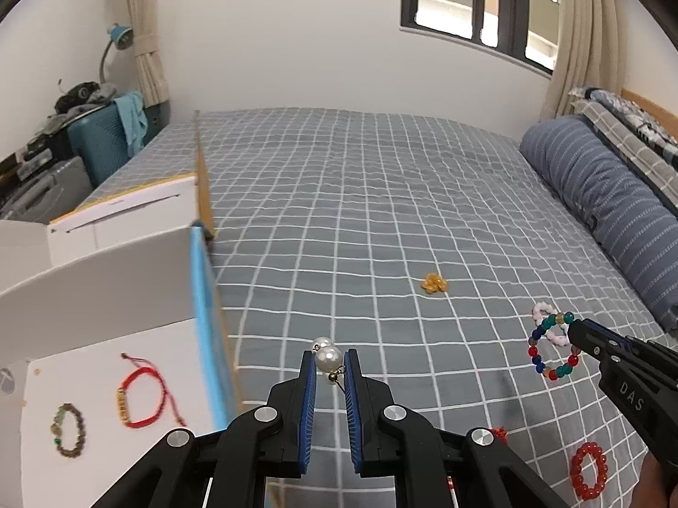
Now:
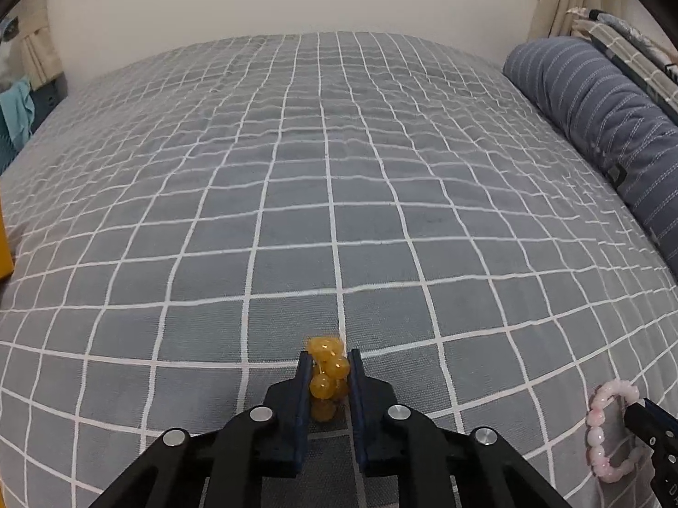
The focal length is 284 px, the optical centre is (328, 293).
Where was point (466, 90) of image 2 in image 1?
[490, 169]
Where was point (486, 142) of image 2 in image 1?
[497, 208]
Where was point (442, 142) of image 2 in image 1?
[472, 209]
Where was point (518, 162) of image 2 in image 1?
[515, 220]
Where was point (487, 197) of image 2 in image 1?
[493, 238]
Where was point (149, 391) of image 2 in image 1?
[374, 284]
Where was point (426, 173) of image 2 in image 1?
[464, 226]
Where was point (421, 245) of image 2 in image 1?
[463, 253]
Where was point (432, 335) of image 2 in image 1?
[469, 279]
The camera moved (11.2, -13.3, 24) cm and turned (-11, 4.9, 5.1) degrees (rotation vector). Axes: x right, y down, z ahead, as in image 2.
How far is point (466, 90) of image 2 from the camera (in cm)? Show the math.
Match in image 1: (490, 169)
Lens distortion: too large to triangulate
Depth by eye ≈ 45.8 cm
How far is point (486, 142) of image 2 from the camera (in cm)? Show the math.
Match in image 1: (497, 208)
Lens distortion: too large to triangulate
Depth by eye ≈ 30.4 cm
